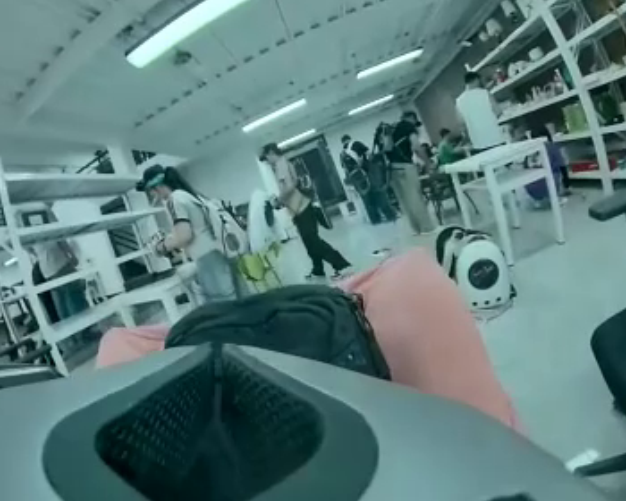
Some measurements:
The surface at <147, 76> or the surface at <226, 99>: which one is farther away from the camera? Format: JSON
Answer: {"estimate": "surface at <226, 99>"}
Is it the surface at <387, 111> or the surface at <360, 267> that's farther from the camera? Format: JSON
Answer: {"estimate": "surface at <387, 111>"}
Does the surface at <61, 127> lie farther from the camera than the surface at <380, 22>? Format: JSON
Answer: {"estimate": false}
